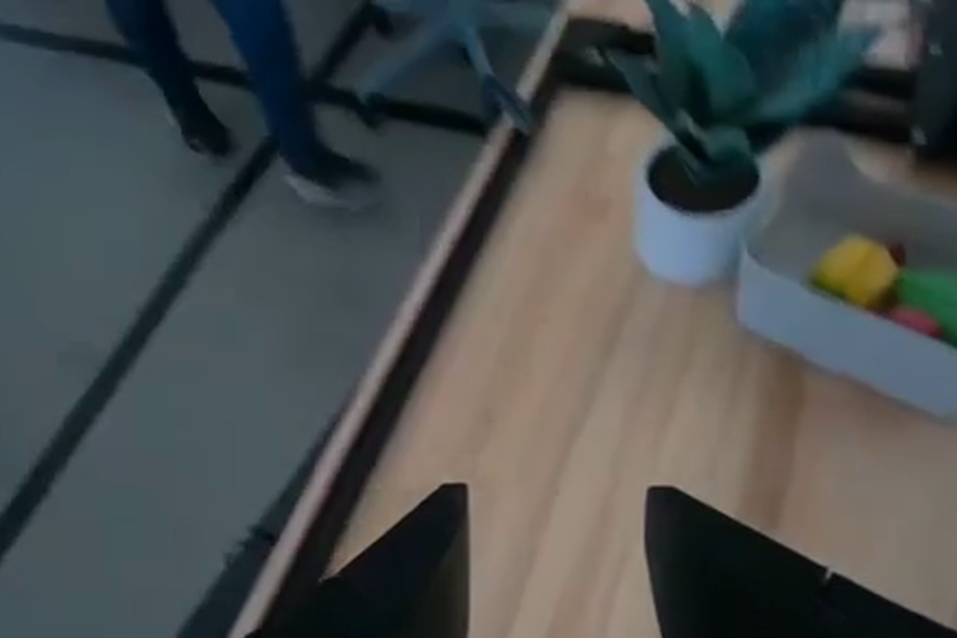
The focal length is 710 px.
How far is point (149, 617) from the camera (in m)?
1.401
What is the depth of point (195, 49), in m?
2.281
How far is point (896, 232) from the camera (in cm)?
53.7
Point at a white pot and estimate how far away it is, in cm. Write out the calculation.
Location: (687, 241)
Opposite edges: (636, 203), (742, 237)
Span in pixels = √((742 − 636)² + (237 − 203)²) = 111 px
True span ≈ 8.3 cm
Depth = focal length × true span ÷ span in pixels = 710 × 8.3 ÷ 111 = 53.1 cm
